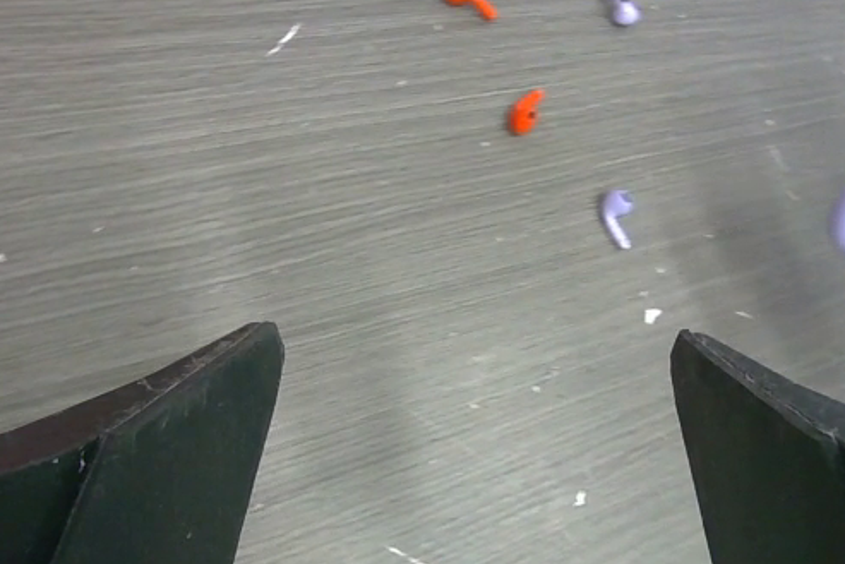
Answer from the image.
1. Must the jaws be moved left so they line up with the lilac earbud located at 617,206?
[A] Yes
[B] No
[B] No
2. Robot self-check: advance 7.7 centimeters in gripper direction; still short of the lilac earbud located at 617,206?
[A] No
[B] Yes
[B] Yes
